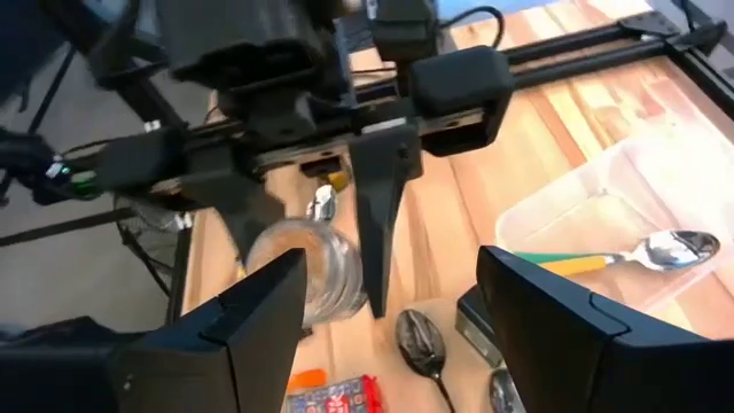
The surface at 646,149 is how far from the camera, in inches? In camera coordinates, the surface at 646,149 has a depth of 18.2 in.
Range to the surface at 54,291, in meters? From the lens, the surface at 54,291 is about 1.553 m away.
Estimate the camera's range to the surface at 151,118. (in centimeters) The distance from the camera to the surface at 151,118 is 50.0 cm.
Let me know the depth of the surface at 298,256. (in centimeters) Looking through the camera, the surface at 298,256 is about 9.9 cm away.
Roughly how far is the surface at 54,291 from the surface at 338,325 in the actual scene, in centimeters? The actual distance between the surface at 54,291 and the surface at 338,325 is close to 172.6 cm.
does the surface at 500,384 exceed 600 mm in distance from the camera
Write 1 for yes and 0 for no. 0
